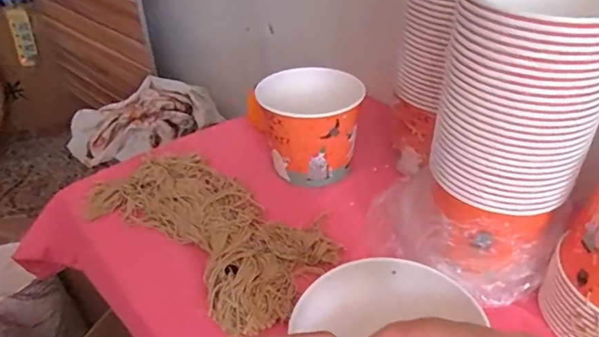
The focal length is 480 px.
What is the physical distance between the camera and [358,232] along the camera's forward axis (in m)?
0.654

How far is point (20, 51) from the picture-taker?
7.335ft

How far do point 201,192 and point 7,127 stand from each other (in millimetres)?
2124

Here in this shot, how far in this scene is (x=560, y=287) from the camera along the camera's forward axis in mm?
505

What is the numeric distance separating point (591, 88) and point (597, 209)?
0.121 meters

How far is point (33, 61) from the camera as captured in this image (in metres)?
2.292

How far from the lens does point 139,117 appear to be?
1346 mm

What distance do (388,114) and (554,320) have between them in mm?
401

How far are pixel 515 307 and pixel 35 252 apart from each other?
27.59 inches

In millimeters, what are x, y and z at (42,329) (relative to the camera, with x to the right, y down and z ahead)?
(-547, 350, 1077)

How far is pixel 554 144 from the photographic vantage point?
0.486 metres

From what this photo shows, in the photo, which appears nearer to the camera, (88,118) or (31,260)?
(31,260)

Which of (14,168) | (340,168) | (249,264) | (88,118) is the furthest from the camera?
(14,168)

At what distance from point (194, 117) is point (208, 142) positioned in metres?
0.455

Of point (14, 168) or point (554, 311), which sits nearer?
point (554, 311)

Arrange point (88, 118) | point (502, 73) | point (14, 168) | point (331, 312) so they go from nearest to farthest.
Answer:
point (331, 312) < point (502, 73) < point (88, 118) < point (14, 168)

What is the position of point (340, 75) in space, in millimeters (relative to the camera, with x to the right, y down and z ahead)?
(71, -149, 791)

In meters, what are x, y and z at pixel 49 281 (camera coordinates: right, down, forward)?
(-0.510, 0.237, 1.041)

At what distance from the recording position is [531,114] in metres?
0.480

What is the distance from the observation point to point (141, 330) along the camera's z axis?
0.765 metres

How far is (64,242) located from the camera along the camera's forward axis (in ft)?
2.564

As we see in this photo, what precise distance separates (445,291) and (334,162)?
1.102ft

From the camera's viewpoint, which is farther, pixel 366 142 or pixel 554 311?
pixel 366 142
